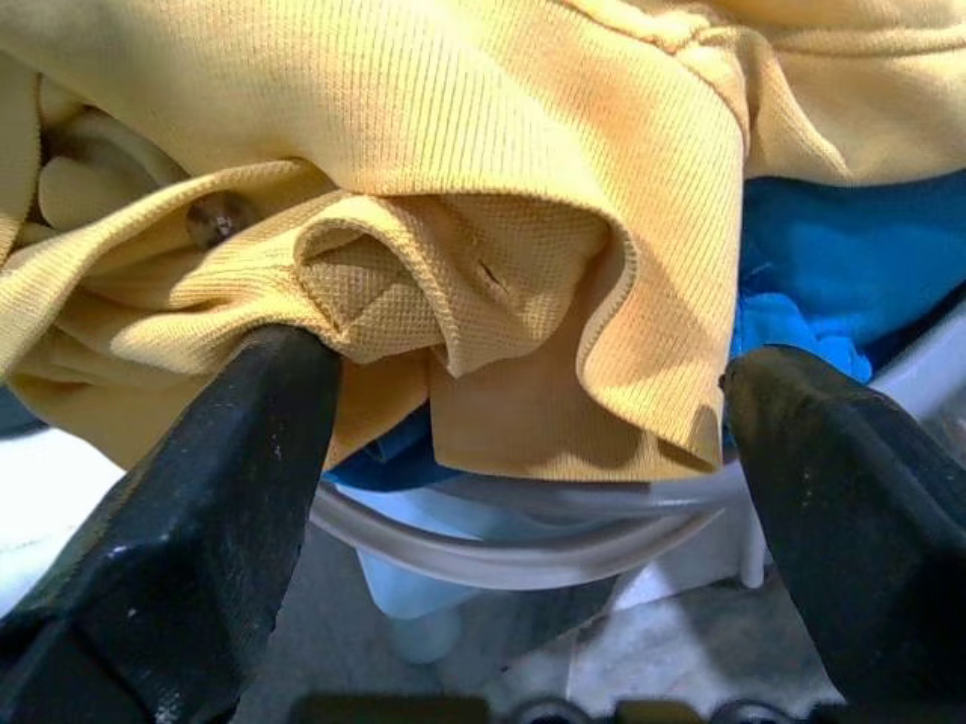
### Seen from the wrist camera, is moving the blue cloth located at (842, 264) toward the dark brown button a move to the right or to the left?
left

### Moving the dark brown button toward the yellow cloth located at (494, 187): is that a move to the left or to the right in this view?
right

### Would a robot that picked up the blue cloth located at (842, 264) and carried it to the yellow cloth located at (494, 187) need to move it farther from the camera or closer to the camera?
closer

